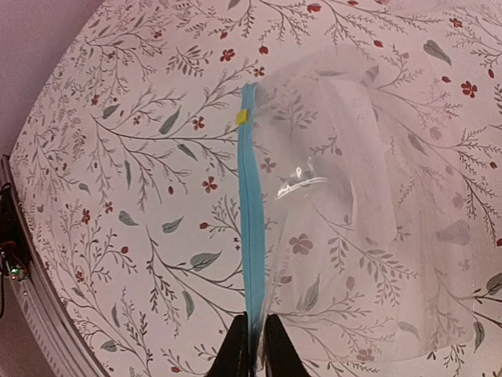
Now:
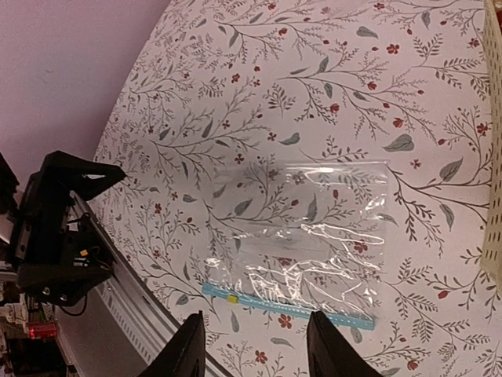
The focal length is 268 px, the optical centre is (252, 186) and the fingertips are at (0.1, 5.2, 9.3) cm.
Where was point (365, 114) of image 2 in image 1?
[419, 174]
